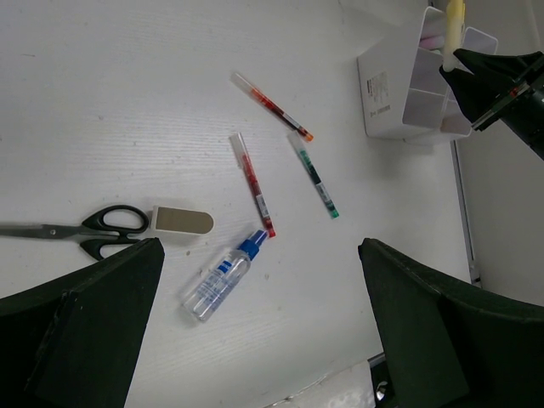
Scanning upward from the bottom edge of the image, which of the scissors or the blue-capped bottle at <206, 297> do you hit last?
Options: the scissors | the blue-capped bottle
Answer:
the scissors
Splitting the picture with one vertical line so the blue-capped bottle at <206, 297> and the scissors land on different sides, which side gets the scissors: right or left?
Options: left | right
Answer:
left
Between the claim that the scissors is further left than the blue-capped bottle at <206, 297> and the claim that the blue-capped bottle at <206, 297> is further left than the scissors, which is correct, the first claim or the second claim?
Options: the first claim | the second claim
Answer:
the first claim
